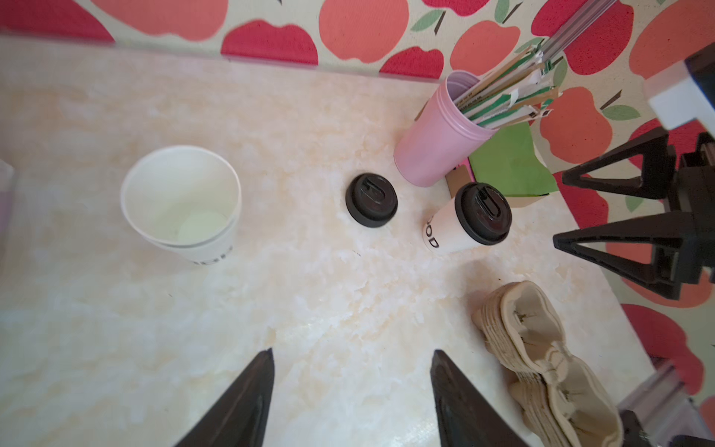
### Which direction in the camera image, right or left, would you advise sending the gripper so it ends up nearer the white paper cup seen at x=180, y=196?
left

### Which way should the gripper move sideways to back away from the white paper cup, left or right, from the camera's view?
right

